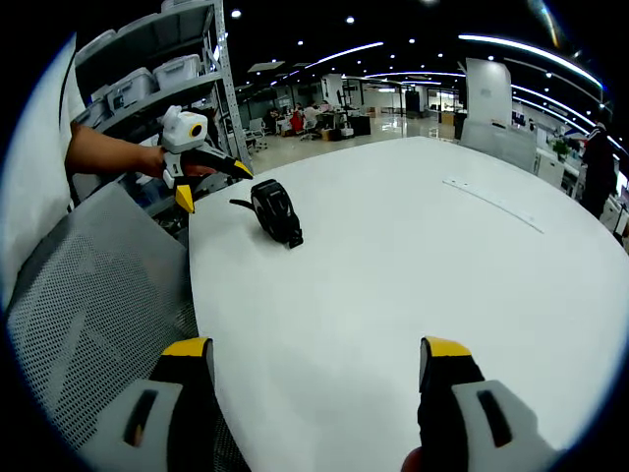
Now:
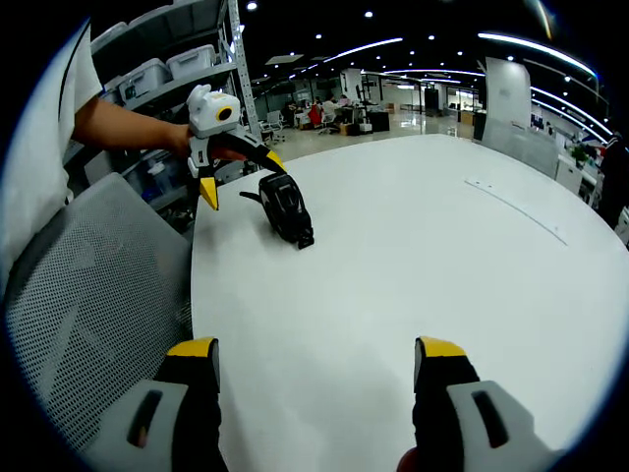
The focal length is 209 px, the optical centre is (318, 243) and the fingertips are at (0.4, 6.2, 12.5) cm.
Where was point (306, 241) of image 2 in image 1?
[296, 241]
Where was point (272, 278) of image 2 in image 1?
[267, 276]
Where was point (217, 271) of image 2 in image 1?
[214, 274]
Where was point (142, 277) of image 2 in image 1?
[142, 281]
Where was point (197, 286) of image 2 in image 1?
[197, 288]
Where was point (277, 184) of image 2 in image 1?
[268, 191]
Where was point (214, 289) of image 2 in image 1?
[212, 291]
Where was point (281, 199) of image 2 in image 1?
[272, 204]
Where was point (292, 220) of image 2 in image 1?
[282, 223]
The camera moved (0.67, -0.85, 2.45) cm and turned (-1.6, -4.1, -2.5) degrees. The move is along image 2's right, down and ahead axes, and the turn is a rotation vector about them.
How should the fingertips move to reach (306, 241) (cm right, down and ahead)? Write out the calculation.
Match in image 1: (296, 241)
Lens distortion: small
Without the rotation = (296, 241) rotated by (1.6, 4.1, 2.5) degrees = (311, 235)
Disparity in y = 235 - 241 = -6 px, too small to triangulate
Depth by eye ≈ 26.9 cm
Right of the camera = (x - centre x) · depth / focal length = (306 - 318) · 26.9 / 209 = -1.5 cm
Down from the camera = (y - centre y) · depth / focal length = (241 - 243) · 26.9 / 209 = -0.3 cm
From the fingertips = (right, down, depth) - fingertips = (-1.5, -0.3, 26.9) - (0.4, 6.2, 12.5) = (-1.9, -6.5, 14.4) cm
Is that point where the fingertips would close? no
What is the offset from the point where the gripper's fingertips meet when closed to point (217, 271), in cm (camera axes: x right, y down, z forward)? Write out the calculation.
Match in image 1: (214, 274)
Lens distortion: too large to triangulate
Depth by eye ≈ 26.1 cm
Right of the camera ≈ -13.8 cm
Down from the camera ≈ 3.9 cm
From the fingertips = (right, down, depth) - fingertips = (-13.8, 3.9, 26.1) - (0.4, 6.2, 12.5) = (-14.2, -2.3, 13.6) cm
Is that point where the fingertips would close? no
